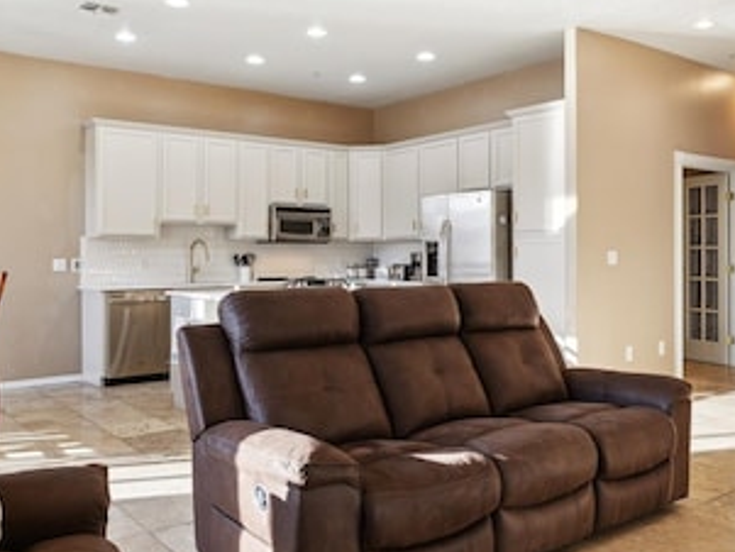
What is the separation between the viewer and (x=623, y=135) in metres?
5.66

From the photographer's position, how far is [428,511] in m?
2.23

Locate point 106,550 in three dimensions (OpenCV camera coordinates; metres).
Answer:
(-0.63, 0.66, 1.76)

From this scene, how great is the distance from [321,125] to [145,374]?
3402 millimetres

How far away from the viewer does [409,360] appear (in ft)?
10.0

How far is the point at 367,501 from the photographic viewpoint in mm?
2146

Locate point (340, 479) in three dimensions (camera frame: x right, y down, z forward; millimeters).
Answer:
(-76, 578, 2077)

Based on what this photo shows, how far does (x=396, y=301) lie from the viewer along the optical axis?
10.4ft

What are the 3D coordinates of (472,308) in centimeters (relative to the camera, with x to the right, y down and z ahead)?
(50, 15, 341)

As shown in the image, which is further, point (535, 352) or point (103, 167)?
point (103, 167)

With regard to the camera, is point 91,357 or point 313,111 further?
point 313,111

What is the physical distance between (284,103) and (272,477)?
6.21 m

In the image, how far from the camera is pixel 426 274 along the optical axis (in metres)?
6.96

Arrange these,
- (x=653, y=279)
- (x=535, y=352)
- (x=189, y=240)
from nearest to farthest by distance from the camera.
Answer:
(x=535, y=352) → (x=653, y=279) → (x=189, y=240)

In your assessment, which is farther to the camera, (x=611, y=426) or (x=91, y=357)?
(x=91, y=357)

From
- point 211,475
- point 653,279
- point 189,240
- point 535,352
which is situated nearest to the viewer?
point 211,475

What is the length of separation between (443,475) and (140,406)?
3.68 meters

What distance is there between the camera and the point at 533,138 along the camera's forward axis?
19.0 ft

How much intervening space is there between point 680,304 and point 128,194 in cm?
490

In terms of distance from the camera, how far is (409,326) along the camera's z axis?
3.15 meters

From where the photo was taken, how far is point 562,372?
3542 millimetres

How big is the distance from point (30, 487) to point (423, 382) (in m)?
1.60

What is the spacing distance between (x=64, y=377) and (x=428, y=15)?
4349 millimetres
